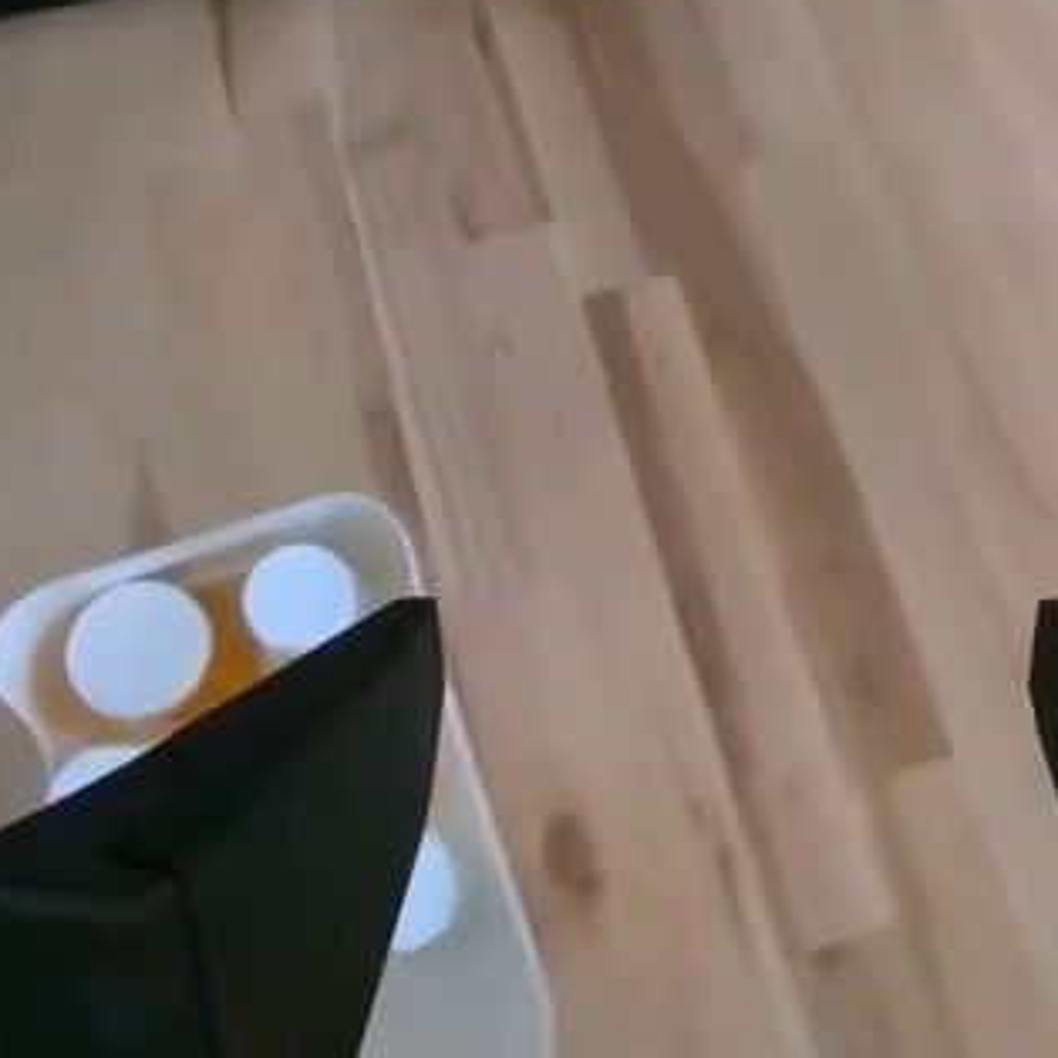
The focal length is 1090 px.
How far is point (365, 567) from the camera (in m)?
0.371
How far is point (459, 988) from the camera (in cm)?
39.0
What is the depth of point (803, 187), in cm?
50.8
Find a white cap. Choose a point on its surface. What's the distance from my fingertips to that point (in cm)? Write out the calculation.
Where the fingertips would meet: pixel (751, 641), depth ≈ 10.9 cm
White cap: pixel (139, 638), depth ≈ 35.8 cm
Ahead = object depth - fingertip depth = 35.8 - 10.9 = 24.9 cm
Right of the fingertips ≈ -17.8 cm
Down from the fingertips ≈ 4.2 cm
Total distance = √(ahead² + right² + down²) = √(24.9² + (-17.8)² + 4.2²) = 30.9 cm
